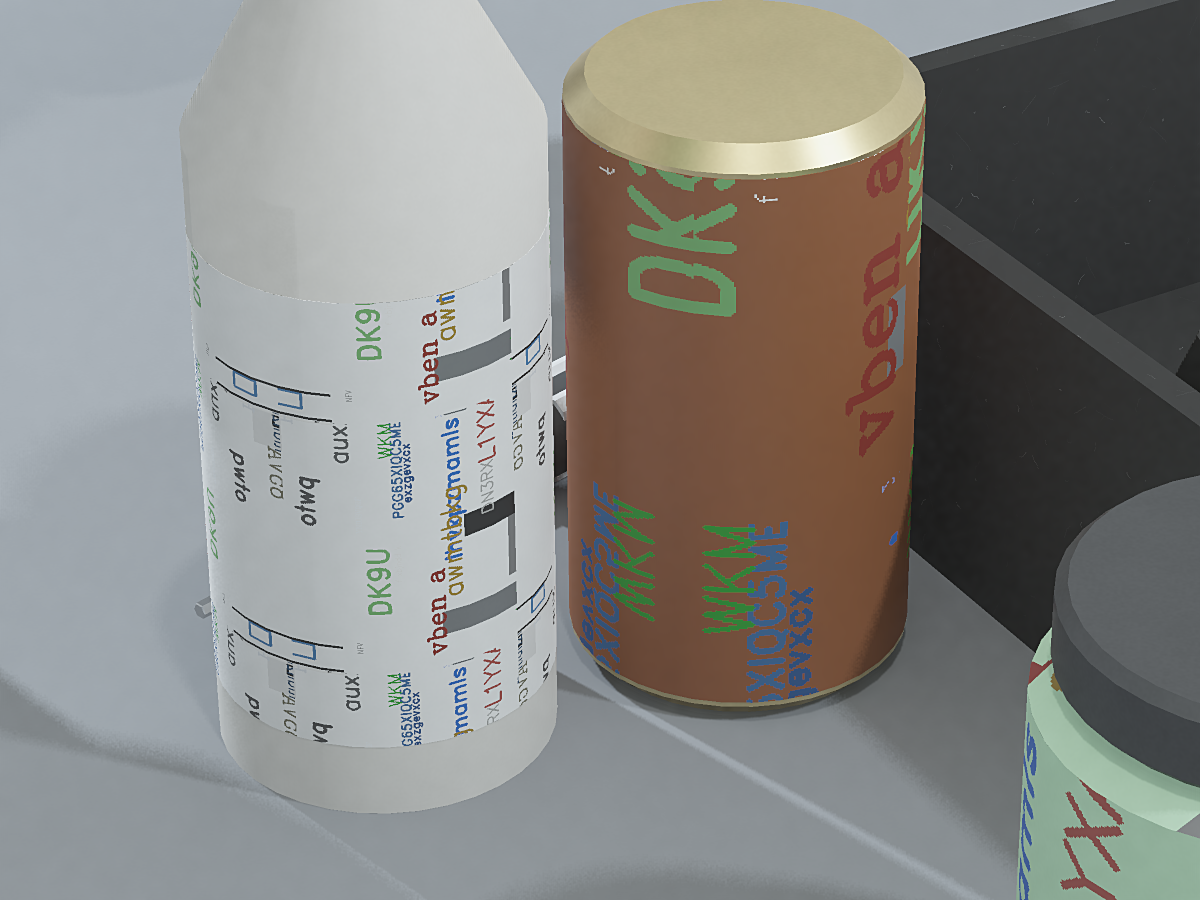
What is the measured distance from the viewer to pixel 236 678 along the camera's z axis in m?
0.778

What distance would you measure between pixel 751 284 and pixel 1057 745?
0.457ft

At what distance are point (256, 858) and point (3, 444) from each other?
0.516ft

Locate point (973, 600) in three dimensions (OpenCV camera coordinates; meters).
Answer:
(0.074, 0.030, 0.835)

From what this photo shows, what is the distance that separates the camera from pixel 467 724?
772mm

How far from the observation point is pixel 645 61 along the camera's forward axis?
30.19 inches

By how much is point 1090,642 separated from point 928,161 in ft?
0.866

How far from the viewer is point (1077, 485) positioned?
78.9cm

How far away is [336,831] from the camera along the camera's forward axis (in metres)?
0.773

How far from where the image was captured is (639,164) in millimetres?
744

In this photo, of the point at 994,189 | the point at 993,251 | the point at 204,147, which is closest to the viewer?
the point at 204,147

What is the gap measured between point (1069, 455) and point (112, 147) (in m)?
0.304

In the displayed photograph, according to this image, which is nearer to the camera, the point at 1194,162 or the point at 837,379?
the point at 837,379

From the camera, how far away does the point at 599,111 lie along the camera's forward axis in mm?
752

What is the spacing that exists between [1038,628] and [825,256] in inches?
4.15

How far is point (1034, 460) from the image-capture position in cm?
80.0

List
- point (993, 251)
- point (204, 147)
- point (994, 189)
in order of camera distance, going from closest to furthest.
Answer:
point (204, 147) → point (993, 251) → point (994, 189)

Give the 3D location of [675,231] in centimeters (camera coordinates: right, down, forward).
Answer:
(1.3, -3.9, 74.7)

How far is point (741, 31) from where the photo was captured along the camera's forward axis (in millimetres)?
777

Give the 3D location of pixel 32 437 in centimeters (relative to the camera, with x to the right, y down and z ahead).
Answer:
(-12.0, -0.3, 89.1)

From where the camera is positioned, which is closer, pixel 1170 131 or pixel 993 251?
pixel 993 251

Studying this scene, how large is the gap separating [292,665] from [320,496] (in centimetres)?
3.9

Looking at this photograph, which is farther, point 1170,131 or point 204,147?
point 1170,131
